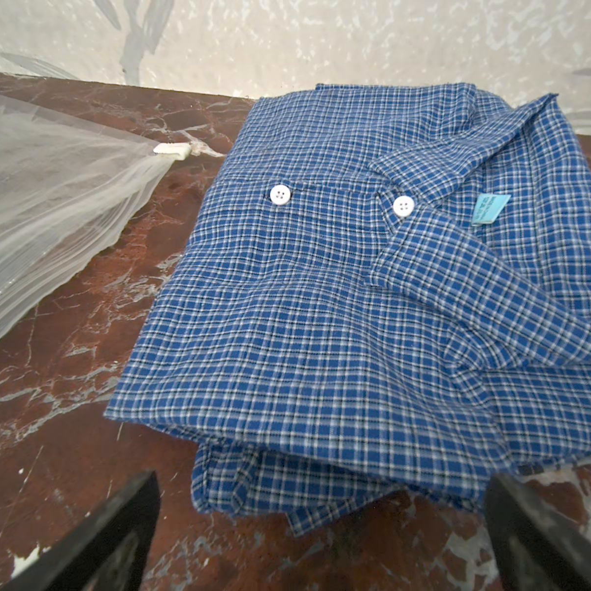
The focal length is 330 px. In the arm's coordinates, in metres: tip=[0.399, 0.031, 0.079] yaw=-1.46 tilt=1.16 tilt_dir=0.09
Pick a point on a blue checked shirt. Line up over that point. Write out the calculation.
Blue checked shirt: at (367, 351)
Going straight down, the gripper lands at: (319, 509)
Gap right in the picture ≈ 0.020 m
Gap up in the picture ≈ 0.054 m
Picture right, in the arm's axes = (cos(yaw), sin(yaw)) = (cos(-1.46), sin(-1.46)) = (0.111, -0.994)
Picture up, in the arm's axes = (-sin(yaw), cos(yaw)) = (0.994, 0.111)
Move = gap right × picture right + gap up × picture up = 0.020 × (0.111, -0.994) + 0.054 × (0.994, 0.111) = (0.056, -0.014) m
Goal = tip + move = (0.399, 0.031) + (0.056, -0.014) = (0.455, 0.017) m
Length of the move = √(0.056² + (-0.014)²) = 0.058 m
Lined up to begin with (within 0.02 m)? 0.058 ≥ 0.02, so no
